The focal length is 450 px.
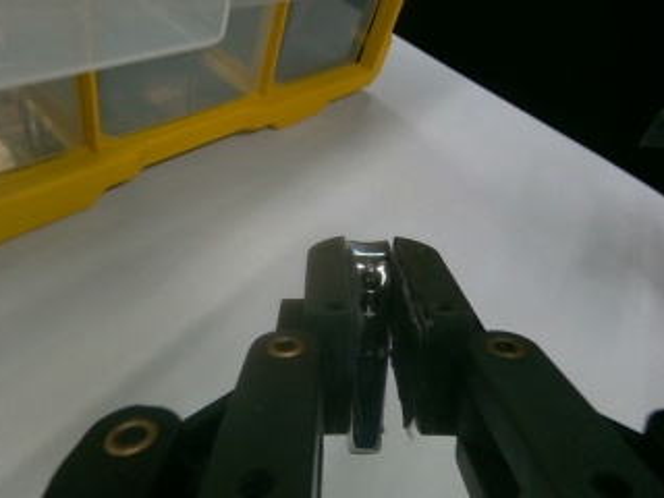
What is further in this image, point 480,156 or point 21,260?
point 480,156

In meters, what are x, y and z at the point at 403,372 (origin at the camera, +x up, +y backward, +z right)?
(-0.023, -0.085, 0.013)

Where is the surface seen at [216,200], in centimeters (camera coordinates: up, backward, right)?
(2.8, -26.0, -6.7)

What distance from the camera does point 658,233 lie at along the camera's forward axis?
0.393 meters

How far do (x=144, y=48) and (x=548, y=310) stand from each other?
267 millimetres

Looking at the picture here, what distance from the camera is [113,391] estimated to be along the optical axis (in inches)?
6.84

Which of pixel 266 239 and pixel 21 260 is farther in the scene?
pixel 266 239

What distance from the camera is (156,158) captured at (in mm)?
252

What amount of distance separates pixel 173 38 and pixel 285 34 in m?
0.190

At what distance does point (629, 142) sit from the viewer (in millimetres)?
974

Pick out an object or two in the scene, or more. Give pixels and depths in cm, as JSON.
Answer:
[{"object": "organizer", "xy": [135, 146], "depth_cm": 23.4}, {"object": "pulled-out drawer", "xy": [42, 40], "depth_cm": 9.3}]

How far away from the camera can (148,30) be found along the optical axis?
0.111 meters

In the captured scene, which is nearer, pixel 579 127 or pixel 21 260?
pixel 21 260

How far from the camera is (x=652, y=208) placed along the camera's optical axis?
421 mm

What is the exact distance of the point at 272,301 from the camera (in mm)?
225

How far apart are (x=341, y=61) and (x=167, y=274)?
240 millimetres

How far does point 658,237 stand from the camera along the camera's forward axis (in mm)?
387

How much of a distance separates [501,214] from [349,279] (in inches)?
11.15
